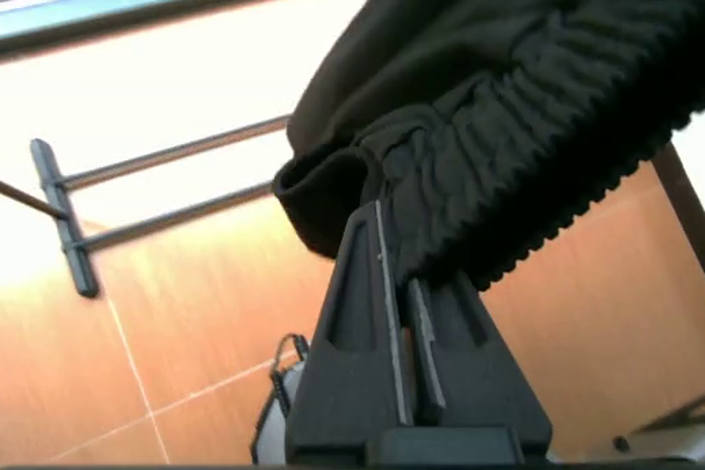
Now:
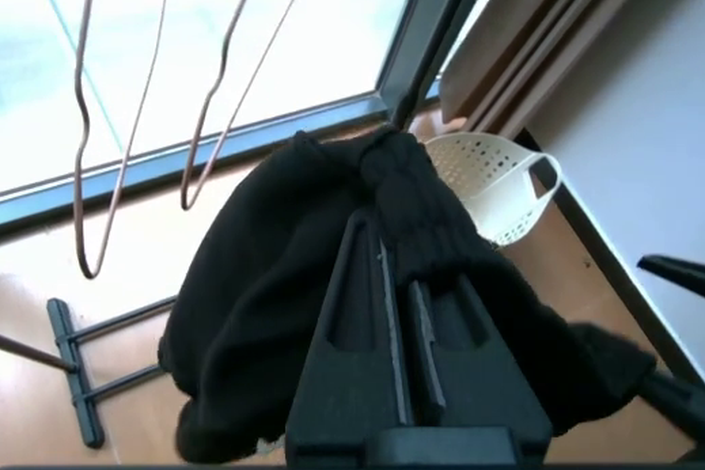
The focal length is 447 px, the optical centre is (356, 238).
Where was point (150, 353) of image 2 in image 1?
[146, 206]
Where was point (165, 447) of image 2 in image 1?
[160, 300]
